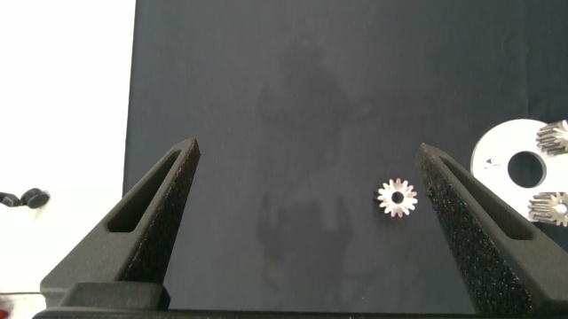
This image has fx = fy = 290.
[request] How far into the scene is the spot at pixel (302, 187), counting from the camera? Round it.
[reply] It's about 42cm away.
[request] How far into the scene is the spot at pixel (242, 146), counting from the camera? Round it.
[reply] It's about 43cm away.
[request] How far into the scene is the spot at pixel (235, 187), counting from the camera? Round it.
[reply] It's about 42cm away.
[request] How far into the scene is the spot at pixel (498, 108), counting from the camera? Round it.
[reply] It's about 41cm away.
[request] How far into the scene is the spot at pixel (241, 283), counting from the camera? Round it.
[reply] It's about 40cm away.
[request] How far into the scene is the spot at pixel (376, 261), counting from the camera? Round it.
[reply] It's about 39cm away.
